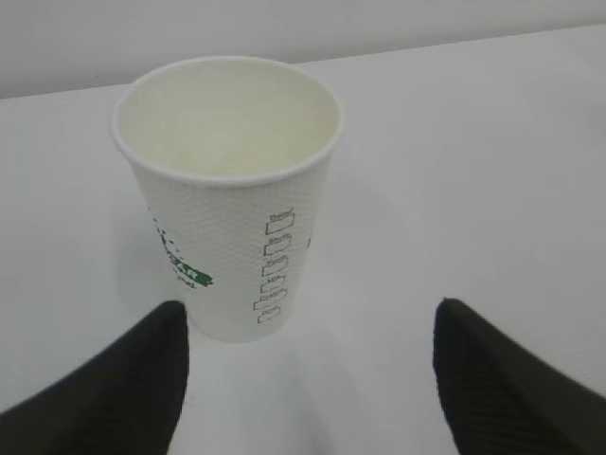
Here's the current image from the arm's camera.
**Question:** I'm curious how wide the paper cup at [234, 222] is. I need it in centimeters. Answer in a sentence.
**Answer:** To grasp the paper cup at [234, 222], the gripper must open about 7.4 cm.

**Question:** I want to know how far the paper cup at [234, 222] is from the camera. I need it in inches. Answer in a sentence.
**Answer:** In camera coordinates, the paper cup at [234, 222] has a depth of 6.3 in.

